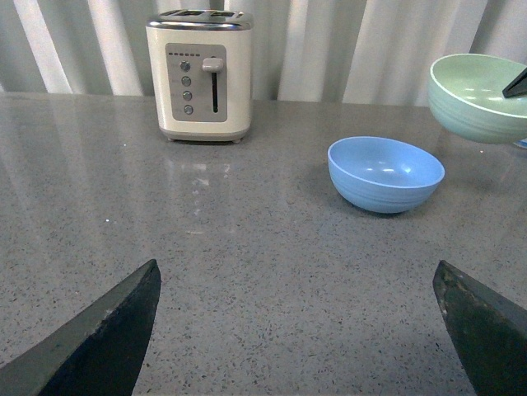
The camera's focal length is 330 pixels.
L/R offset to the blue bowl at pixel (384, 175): 155 millimeters to the right
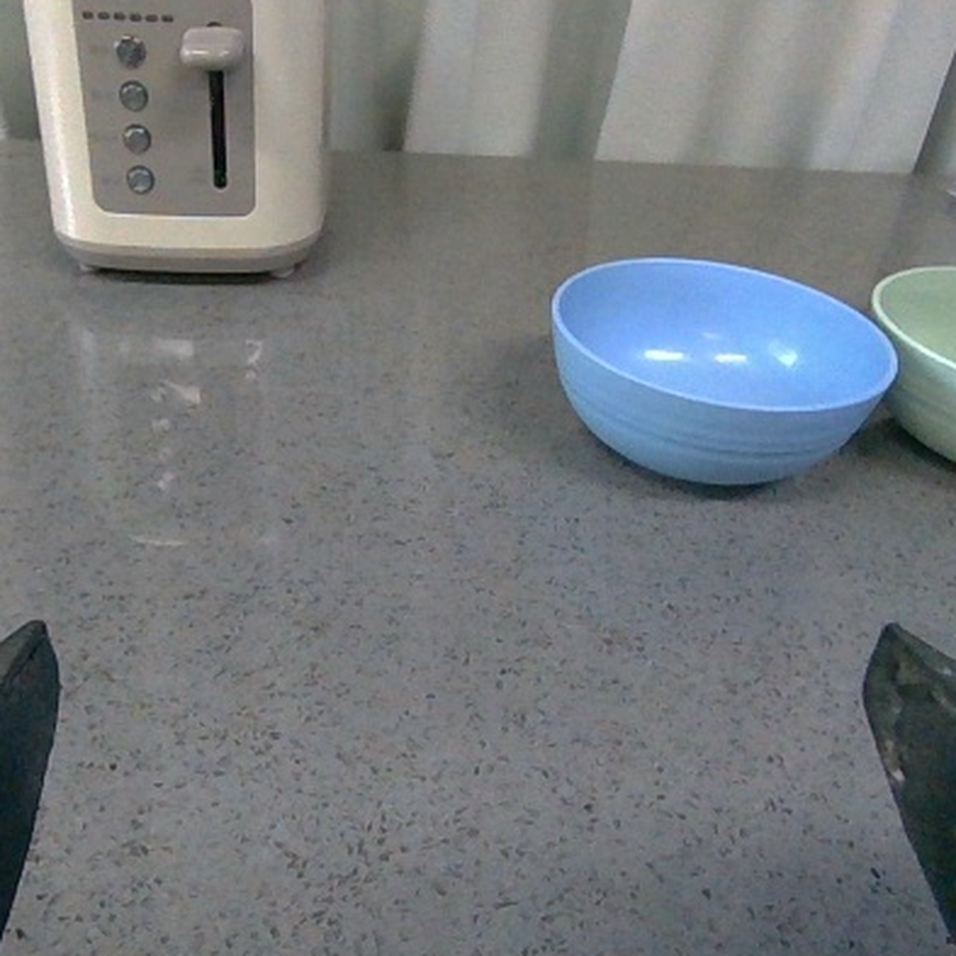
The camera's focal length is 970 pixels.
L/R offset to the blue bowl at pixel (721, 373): 154 millimeters to the right
